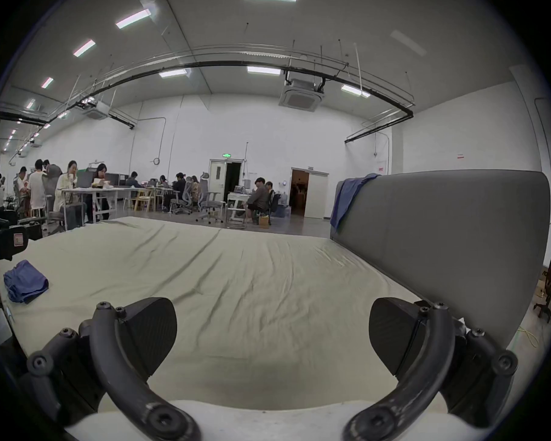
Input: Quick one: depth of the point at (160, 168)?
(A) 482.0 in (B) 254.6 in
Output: B
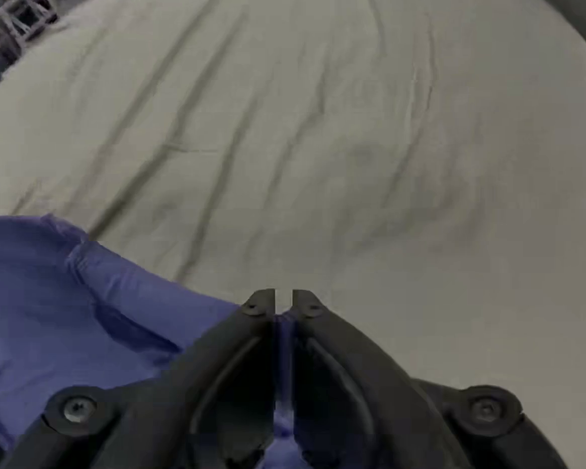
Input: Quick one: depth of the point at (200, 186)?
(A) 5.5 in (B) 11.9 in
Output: B
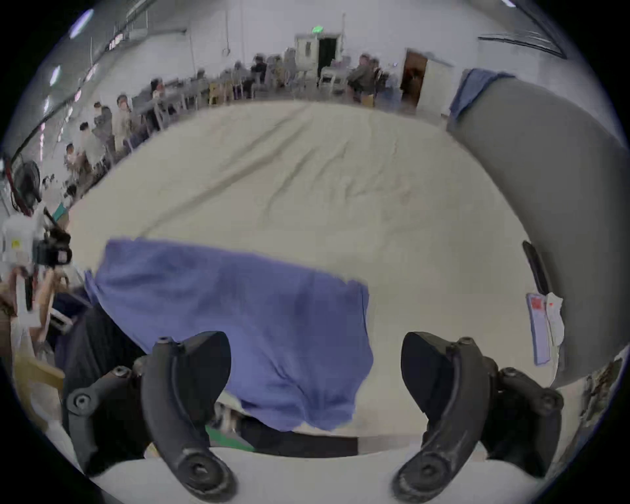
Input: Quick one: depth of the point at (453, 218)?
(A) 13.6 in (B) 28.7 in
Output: A
